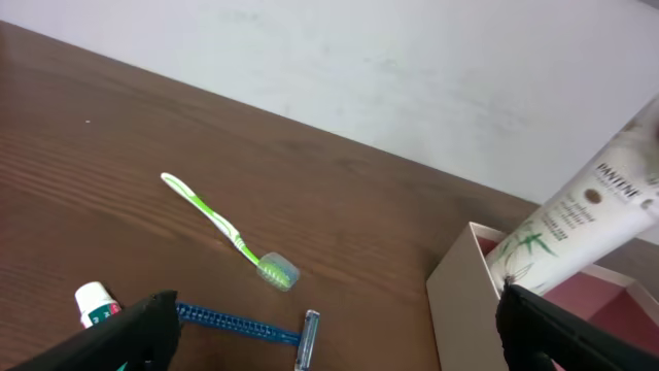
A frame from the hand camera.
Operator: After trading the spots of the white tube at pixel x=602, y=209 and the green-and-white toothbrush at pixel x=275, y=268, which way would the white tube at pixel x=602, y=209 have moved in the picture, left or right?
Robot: Left.
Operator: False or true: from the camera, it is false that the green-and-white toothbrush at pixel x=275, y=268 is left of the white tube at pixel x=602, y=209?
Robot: False.
